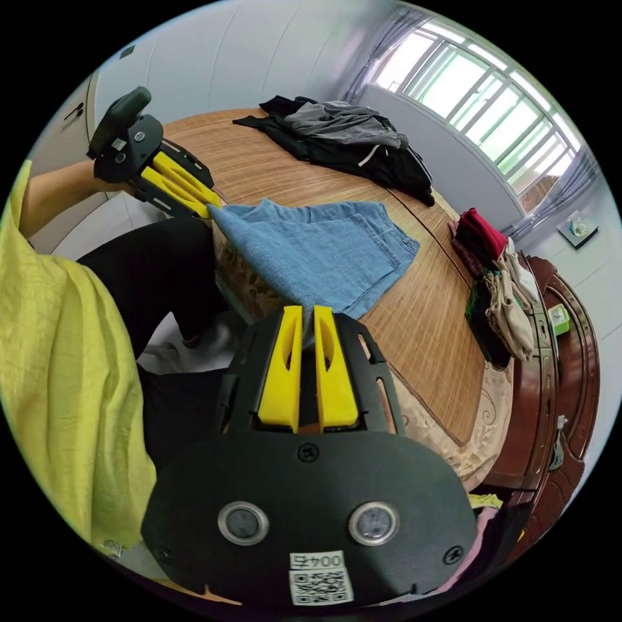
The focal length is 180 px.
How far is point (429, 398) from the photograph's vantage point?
348mm

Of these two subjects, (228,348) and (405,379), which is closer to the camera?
(405,379)

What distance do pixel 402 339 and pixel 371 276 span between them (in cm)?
15.7

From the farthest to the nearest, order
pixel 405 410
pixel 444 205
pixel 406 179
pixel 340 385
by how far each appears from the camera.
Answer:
pixel 444 205
pixel 406 179
pixel 405 410
pixel 340 385

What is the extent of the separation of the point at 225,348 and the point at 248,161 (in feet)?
2.363

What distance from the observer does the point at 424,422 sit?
1.066 ft

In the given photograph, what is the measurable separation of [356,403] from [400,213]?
2.514 feet

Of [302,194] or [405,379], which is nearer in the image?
[405,379]

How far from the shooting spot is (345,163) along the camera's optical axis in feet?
1.849

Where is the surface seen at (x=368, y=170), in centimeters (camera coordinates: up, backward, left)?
(61.0, -59.6, -23.4)

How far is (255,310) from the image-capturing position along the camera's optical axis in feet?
1.242

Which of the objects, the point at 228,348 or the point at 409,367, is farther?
the point at 228,348

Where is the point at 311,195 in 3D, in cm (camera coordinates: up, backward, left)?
(34.2, -45.2, 0.2)

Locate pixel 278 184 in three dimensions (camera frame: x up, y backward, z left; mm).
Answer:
(366, -425, 95)

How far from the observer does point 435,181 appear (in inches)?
48.57

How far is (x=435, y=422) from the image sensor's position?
334 millimetres

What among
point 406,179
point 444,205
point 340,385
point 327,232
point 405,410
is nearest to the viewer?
point 340,385

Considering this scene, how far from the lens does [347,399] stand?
0.066 metres

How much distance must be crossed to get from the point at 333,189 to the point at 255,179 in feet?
0.816

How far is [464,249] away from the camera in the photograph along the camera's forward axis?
666 millimetres

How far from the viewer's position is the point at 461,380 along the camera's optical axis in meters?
0.418

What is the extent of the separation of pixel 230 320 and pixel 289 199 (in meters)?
0.577

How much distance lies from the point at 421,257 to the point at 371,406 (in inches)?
24.75
